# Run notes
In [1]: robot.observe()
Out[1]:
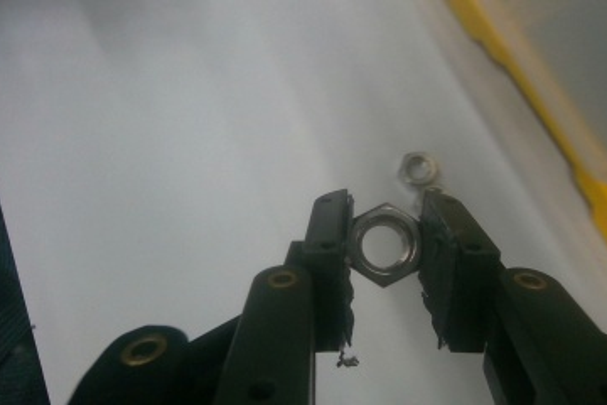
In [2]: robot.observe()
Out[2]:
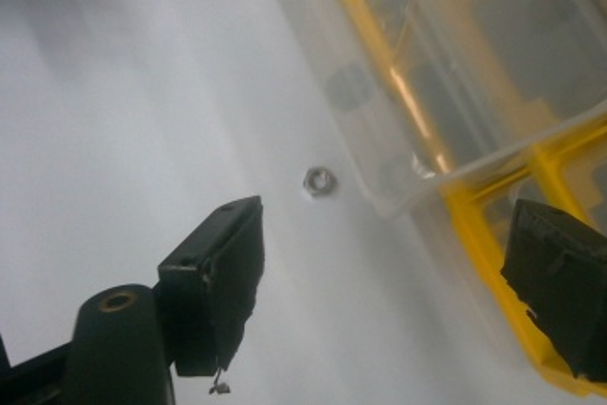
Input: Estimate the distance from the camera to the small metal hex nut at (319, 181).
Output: Along the camera's viewing axis, the small metal hex nut at (319, 181) is 28.8 centimetres out.
